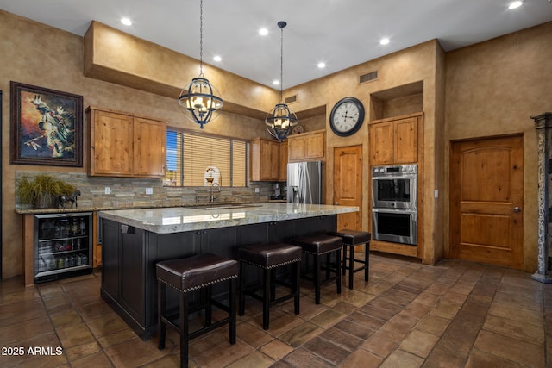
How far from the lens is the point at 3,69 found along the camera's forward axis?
3701 millimetres

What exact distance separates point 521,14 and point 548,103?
129 centimetres

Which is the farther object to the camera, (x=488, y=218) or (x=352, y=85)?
(x=352, y=85)

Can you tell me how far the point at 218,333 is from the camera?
2256mm

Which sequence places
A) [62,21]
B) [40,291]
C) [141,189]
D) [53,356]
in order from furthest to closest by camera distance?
[141,189] > [62,21] > [40,291] > [53,356]

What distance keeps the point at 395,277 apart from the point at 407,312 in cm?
110

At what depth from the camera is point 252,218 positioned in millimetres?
2338

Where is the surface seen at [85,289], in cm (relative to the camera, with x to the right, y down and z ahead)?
(-224, 124, 325)

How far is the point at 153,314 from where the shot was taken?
223 cm

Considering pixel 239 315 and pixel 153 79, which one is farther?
pixel 153 79

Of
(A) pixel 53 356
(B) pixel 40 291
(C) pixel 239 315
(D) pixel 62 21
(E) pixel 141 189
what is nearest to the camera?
(A) pixel 53 356

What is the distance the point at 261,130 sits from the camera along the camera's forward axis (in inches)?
279

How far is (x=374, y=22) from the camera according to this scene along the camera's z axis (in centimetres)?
400

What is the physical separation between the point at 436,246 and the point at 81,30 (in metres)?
6.46

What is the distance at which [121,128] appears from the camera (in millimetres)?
4406

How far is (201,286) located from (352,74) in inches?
197

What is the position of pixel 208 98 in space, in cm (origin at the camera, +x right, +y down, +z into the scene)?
(-76, -96, 311)

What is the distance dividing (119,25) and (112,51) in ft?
1.23

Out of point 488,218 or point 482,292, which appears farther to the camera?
point 488,218

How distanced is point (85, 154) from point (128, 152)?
2.03 feet

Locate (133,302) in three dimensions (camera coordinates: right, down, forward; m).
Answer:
(-1.21, 1.01, 2.34)

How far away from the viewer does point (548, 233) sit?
3623 millimetres

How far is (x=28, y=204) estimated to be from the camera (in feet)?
12.5
